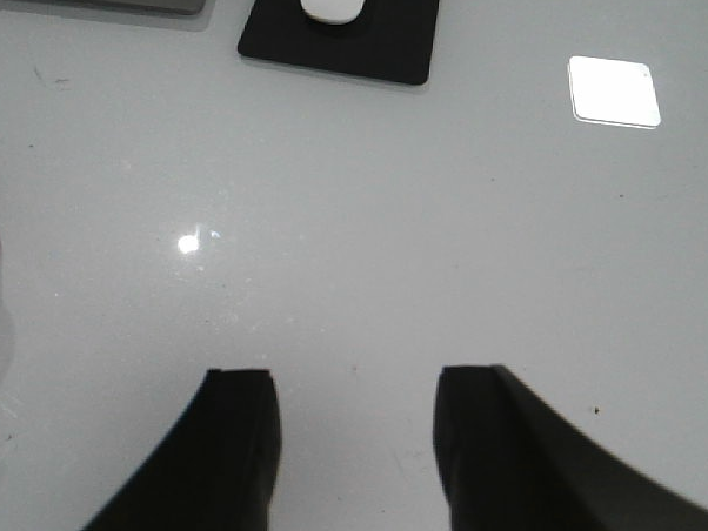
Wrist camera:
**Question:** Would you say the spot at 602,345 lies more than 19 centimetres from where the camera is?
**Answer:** yep

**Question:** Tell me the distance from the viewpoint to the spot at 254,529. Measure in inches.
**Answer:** 3.4 inches

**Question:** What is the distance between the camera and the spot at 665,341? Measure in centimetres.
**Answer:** 39.0 centimetres

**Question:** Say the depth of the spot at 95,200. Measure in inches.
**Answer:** 16.1 inches

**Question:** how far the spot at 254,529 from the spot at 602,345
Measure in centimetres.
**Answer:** 34.7 centimetres

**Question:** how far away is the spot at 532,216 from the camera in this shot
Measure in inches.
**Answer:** 17.0 inches

